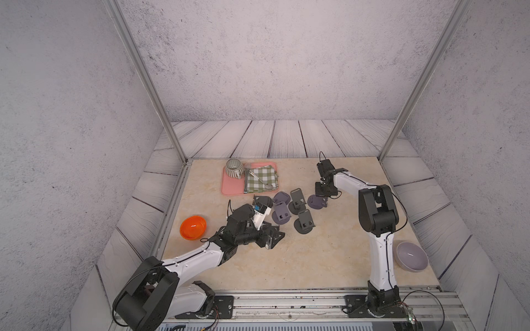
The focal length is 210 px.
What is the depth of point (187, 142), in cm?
118.3
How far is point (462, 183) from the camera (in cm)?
74.3
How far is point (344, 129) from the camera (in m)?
1.130
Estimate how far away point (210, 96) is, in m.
0.984
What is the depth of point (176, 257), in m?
0.505
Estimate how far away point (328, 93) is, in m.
0.977
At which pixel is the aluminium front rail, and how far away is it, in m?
(441, 309), 0.742 m
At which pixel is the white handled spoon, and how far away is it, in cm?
(269, 186), 107.8 cm
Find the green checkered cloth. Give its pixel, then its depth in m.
(267, 174), 1.144 m
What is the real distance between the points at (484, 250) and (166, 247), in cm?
116.6
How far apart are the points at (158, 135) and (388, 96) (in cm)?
112.0
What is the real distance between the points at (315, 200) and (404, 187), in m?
0.470
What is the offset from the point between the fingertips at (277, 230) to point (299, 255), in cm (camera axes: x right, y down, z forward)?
9.4, 11.9, 5.6
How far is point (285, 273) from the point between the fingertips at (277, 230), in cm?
17.7
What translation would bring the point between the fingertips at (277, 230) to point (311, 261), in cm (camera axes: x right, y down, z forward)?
13.9, 13.7, 4.0
